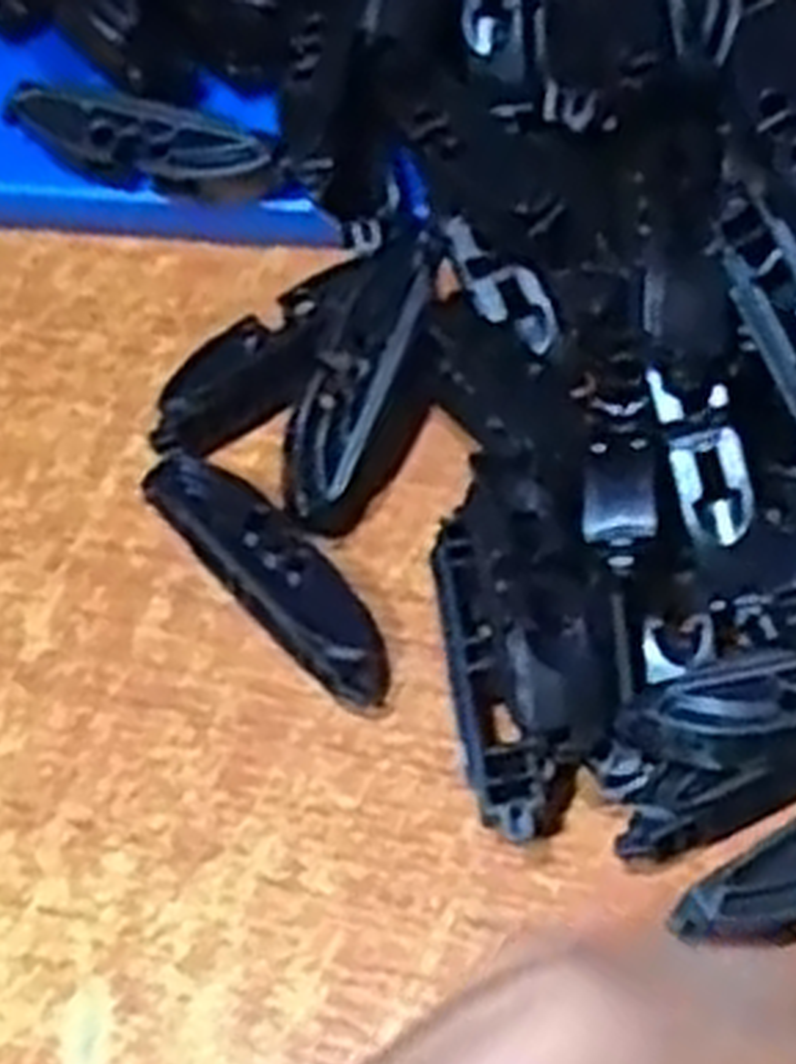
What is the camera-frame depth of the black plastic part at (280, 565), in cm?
37.9
